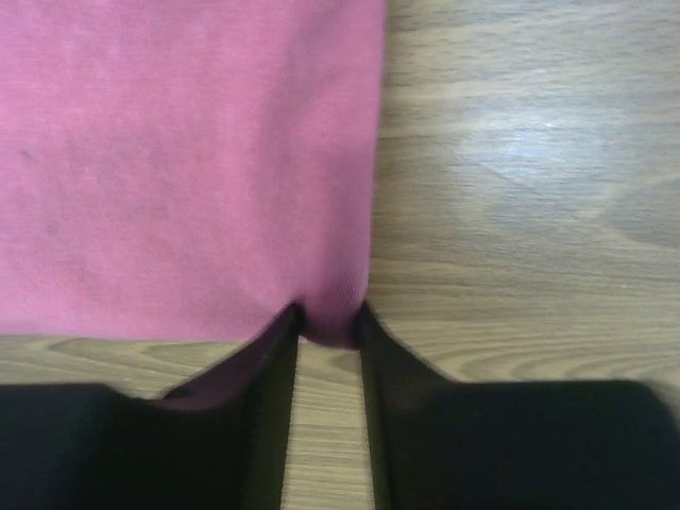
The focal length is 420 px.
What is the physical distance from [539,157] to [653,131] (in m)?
0.028

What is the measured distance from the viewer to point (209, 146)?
119 mm

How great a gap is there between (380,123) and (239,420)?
80mm

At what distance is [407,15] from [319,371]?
12.6cm

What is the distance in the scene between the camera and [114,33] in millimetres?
104

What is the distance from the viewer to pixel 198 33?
10.3 cm

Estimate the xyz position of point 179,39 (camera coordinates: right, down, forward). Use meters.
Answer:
(-0.041, -0.055, 0.104)

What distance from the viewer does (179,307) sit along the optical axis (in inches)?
5.99

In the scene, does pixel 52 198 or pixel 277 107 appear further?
pixel 52 198

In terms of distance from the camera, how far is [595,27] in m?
0.095

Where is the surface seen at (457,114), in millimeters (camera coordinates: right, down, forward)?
(30, -37, 108)

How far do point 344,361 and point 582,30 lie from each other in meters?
0.127

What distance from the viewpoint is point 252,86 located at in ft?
0.358

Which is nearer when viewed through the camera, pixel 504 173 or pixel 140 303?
pixel 504 173

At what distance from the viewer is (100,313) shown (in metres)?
0.155

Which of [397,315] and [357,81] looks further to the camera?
[397,315]

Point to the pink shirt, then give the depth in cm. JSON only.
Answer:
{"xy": [181, 159], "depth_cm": 12.3}

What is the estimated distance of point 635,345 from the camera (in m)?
0.146
